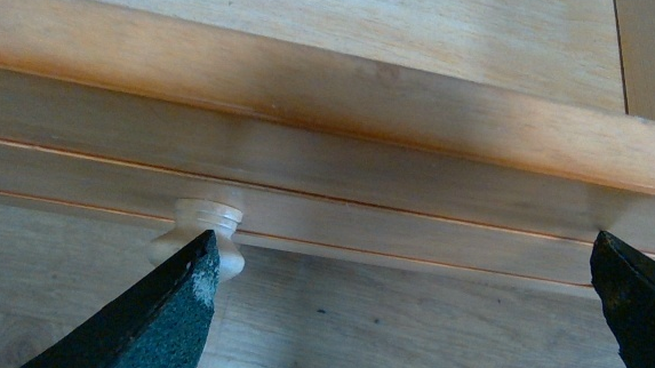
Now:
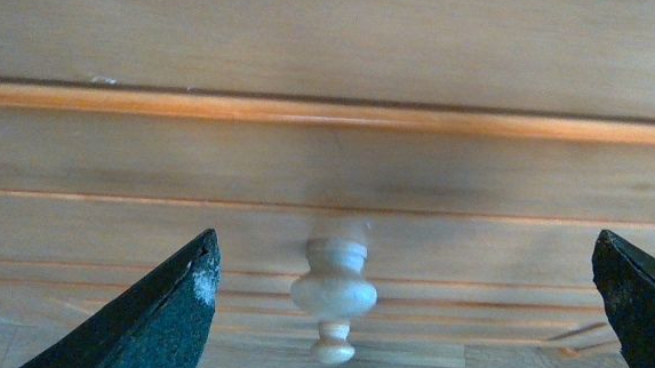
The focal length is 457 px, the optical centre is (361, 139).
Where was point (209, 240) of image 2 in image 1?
on the gripper
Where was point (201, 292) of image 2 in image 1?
on the gripper
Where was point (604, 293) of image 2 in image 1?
on the gripper
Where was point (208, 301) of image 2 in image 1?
on the gripper
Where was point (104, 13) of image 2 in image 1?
out of view
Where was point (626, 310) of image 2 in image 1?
on the gripper
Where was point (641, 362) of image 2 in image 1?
on the gripper
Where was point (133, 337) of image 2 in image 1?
on the gripper
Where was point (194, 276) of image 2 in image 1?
on the gripper
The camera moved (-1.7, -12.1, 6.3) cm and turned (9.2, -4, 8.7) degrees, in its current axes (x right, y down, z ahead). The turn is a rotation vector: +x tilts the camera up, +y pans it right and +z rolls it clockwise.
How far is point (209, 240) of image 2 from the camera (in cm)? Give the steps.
Match in image 1: it moves with the camera, so can't triangulate
Estimated depth ~ 9.1 cm
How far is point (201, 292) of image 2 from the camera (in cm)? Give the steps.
Match in image 1: it moves with the camera, so can't triangulate
Estimated depth ~ 8.9 cm
